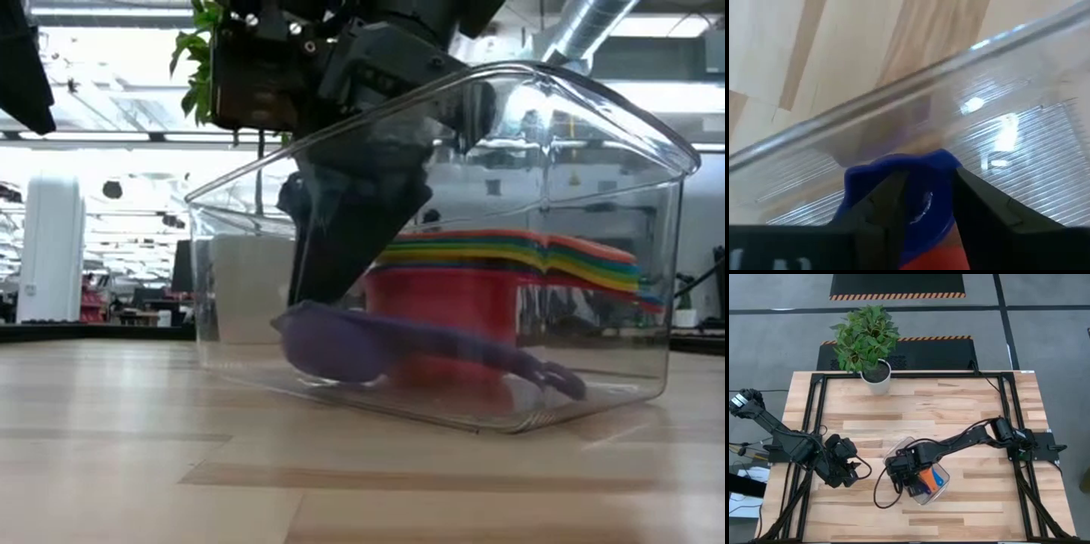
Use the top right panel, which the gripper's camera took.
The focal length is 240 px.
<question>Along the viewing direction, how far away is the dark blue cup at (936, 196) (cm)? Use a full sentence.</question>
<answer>In camera coordinates, the dark blue cup at (936, 196) has a depth of 11.2cm.</answer>
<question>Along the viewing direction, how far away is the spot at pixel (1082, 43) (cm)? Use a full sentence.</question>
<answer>In camera coordinates, the spot at pixel (1082, 43) has a depth of 13.4cm.</answer>
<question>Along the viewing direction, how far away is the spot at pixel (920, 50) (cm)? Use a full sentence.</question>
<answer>In camera coordinates, the spot at pixel (920, 50) has a depth of 13.9cm.</answer>
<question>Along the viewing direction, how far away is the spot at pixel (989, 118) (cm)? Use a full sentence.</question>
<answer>In camera coordinates, the spot at pixel (989, 118) has a depth of 13.8cm.</answer>
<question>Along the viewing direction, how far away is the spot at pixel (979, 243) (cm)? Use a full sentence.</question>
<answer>In camera coordinates, the spot at pixel (979, 243) has a depth of 7.5cm.</answer>
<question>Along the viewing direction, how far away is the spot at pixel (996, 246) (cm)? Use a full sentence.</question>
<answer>In camera coordinates, the spot at pixel (996, 246) has a depth of 6.4cm.</answer>
